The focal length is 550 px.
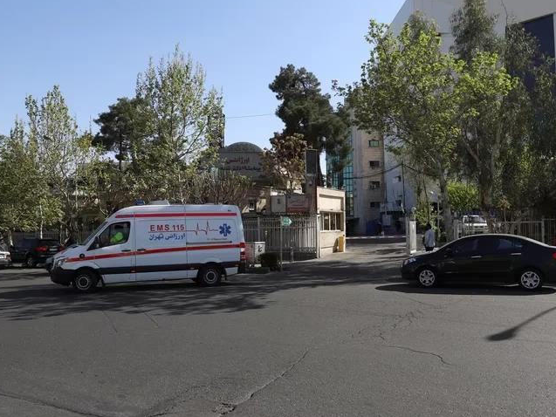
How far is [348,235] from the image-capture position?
74187 mm

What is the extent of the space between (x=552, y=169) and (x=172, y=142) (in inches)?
673

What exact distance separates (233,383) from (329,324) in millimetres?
3639

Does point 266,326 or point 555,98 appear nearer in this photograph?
point 266,326

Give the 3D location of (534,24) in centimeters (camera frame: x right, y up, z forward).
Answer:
(2958, 2118, 6281)

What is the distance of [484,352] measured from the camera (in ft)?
23.5

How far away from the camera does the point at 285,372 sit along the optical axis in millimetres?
6406

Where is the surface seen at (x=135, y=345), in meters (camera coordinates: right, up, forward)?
(-2.08, -2.00, 8.07)

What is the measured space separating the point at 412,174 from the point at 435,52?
19.1 m

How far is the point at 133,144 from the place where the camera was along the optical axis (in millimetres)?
26127

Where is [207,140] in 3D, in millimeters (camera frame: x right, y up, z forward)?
(-3285, 3184, 25511)

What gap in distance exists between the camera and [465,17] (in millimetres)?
25373

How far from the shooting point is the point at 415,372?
6.32 metres

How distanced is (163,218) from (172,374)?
9696 millimetres

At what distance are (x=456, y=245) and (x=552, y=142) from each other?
484 inches

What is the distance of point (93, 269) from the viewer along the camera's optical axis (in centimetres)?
1511

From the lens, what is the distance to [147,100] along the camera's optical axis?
2549 cm

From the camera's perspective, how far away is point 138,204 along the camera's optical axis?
18.6 meters

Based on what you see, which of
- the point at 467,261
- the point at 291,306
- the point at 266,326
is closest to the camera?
the point at 266,326

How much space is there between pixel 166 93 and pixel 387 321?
59.3 ft

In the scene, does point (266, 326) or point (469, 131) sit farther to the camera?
point (469, 131)

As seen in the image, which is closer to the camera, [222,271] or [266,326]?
[266,326]

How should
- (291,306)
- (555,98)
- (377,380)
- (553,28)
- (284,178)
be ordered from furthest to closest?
(553,28)
(284,178)
(555,98)
(291,306)
(377,380)
